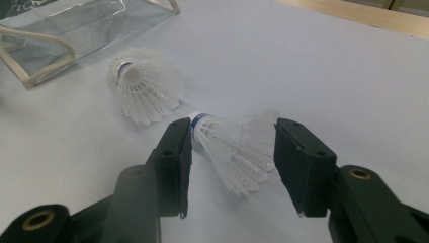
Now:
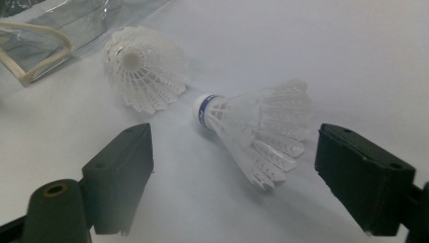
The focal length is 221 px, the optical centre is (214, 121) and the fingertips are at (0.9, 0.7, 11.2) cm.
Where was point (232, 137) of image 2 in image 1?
[217, 151]
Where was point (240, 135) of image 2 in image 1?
[224, 149]
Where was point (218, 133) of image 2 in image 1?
[205, 147]
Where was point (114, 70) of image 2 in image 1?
[117, 83]
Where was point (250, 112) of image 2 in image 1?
[233, 131]
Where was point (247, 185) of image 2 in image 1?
[227, 194]
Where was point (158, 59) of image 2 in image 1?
[156, 75]
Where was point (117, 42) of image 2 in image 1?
[122, 59]
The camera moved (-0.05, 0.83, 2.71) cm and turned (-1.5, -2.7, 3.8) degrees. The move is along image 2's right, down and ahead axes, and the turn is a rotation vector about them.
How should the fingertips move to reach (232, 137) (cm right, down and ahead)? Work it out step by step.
In image 1: (217, 151)
Lens distortion: small
With the camera's turn undone = (217, 151) rotated by (1.5, 2.7, -3.8) degrees = (229, 145)
Parallax in y = 145 - 137 = 8 px, too small to triangulate
Depth ≈ 14.3 cm
Right of the camera = (x - centre x) · depth / focal length = (232 - 214) · 14.3 / 221 = 1.2 cm
Down from the camera = (y - centre y) · depth / focal length = (137 - 121) · 14.3 / 221 = 1.0 cm
Offset = (right, down, depth) - fingertips = (1.2, 1.0, 14.3) - (0.9, 0.7, 11.2) = (0.3, 0.3, 3.1) cm
Would the fingertips close on that exact spot? no
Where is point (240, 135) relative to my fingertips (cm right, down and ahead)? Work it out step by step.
In image 1: (224, 149)
Lens distortion: small
With the camera's turn undone = (224, 149) rotated by (1.5, 2.7, -3.8) degrees = (236, 142)
Parallax in y = 142 - 135 = 7 px, too small to triangulate
Depth ≈ 14.3 cm
Right of the camera = (x - centre x) · depth / focal length = (240 - 214) · 14.3 / 221 = 1.7 cm
Down from the camera = (y - centre y) · depth / focal length = (135 - 121) · 14.3 / 221 = 0.9 cm
Offset = (right, down, depth) - fingertips = (1.7, 0.9, 14.3) - (0.9, 0.7, 11.2) = (0.8, 0.2, 3.1) cm
Would the fingertips close on that exact spot? no
